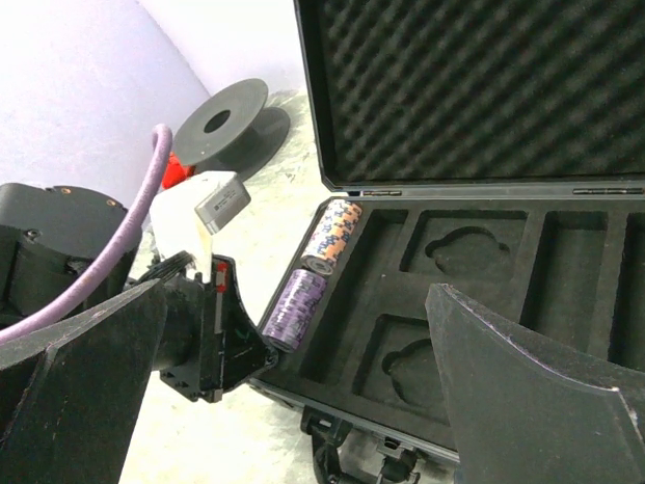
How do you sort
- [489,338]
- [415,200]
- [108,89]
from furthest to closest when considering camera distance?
1. [108,89]
2. [415,200]
3. [489,338]

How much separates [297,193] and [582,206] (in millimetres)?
358

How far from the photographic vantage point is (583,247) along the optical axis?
334 millimetres

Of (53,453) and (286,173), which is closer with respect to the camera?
(53,453)

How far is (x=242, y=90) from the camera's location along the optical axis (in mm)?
744

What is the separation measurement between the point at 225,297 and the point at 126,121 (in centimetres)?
61.8

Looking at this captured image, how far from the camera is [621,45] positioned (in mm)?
314

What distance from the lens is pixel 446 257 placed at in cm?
38.7

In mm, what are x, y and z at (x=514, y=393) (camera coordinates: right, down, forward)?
(37, 29, 87)

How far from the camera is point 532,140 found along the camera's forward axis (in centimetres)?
36.8

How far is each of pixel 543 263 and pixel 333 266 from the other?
17.4cm

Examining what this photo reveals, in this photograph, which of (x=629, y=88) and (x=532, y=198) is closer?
(x=629, y=88)

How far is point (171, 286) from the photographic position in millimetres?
315

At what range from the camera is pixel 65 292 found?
184mm

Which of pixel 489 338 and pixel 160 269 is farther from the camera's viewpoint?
pixel 160 269

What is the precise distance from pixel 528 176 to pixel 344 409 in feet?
0.79

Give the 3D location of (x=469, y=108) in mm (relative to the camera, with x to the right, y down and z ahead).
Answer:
(128, -116, 392)

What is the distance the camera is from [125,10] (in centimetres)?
78.0

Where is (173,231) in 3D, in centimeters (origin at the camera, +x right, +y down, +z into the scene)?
(-10.2, -0.7, 30.5)

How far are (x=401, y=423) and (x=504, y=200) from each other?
0.20 metres

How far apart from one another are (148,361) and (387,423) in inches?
8.41

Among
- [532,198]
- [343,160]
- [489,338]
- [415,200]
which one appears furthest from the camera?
[343,160]

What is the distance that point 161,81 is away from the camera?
2.763ft
